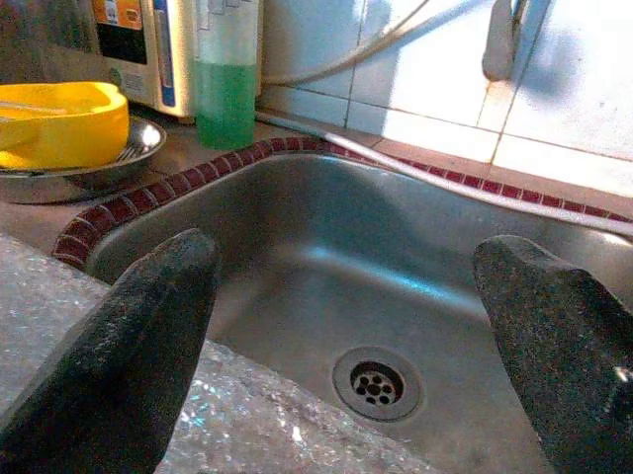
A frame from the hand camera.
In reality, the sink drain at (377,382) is 8 cm wide.
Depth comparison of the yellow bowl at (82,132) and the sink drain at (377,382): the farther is the sink drain.
